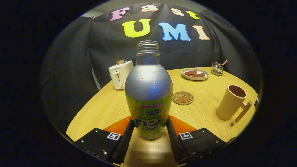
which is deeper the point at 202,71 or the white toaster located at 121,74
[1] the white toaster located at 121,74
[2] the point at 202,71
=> 2
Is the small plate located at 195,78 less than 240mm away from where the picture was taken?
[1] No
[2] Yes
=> 1
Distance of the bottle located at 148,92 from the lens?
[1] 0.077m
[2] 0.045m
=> 1
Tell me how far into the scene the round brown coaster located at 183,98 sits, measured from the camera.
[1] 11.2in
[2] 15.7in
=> 1
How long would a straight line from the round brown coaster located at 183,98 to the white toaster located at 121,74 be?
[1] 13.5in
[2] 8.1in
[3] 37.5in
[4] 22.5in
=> 1
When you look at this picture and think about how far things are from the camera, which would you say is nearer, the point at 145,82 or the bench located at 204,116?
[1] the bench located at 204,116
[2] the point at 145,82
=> 2
